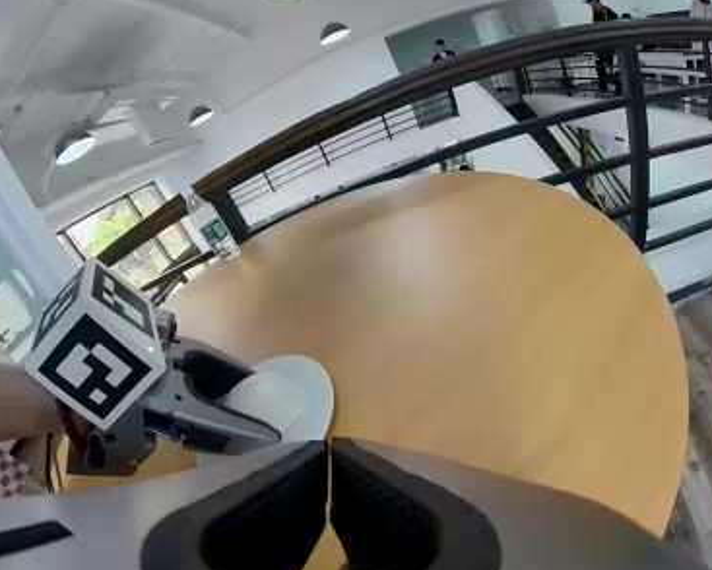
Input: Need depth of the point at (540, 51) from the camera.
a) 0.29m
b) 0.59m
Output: b
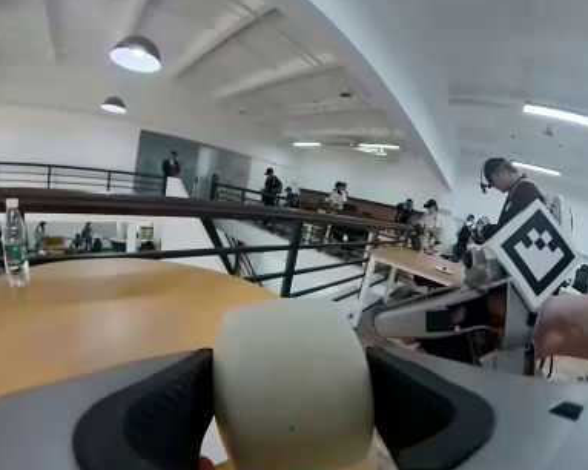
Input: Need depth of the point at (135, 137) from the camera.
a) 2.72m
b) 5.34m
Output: b
